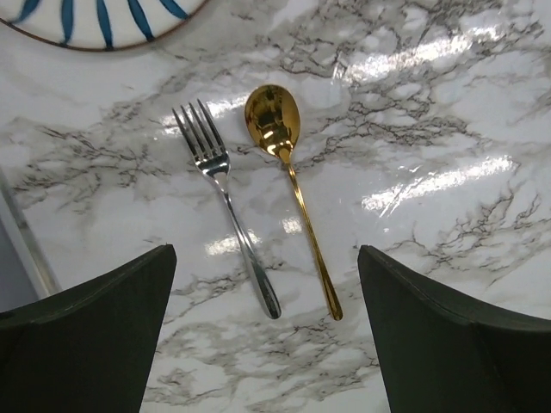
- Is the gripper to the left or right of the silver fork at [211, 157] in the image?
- right
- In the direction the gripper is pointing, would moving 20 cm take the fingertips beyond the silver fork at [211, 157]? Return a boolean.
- true
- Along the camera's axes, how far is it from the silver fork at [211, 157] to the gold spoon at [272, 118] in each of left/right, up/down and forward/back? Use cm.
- 4.8 cm right, 2.2 cm up, 2.8 cm back
